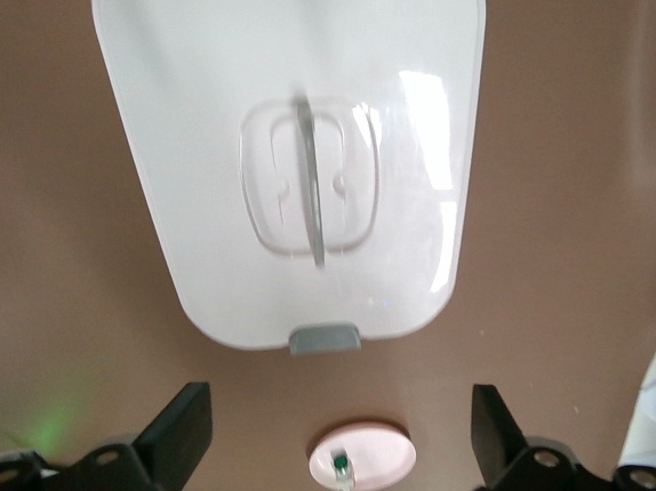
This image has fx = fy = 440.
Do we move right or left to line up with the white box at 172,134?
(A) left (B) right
(A) left
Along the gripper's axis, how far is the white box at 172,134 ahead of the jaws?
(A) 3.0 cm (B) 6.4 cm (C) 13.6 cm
(C) 13.6 cm
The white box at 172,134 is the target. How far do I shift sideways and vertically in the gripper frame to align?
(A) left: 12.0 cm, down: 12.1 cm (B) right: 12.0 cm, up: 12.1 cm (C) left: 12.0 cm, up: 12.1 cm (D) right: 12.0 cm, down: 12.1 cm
(C) left: 12.0 cm, up: 12.1 cm
